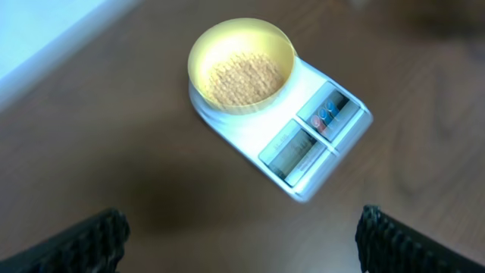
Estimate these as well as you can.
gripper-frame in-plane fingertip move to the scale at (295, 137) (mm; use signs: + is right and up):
(+62, -58)
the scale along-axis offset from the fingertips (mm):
194
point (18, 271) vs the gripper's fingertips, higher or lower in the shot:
lower
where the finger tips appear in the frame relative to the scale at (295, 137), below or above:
below
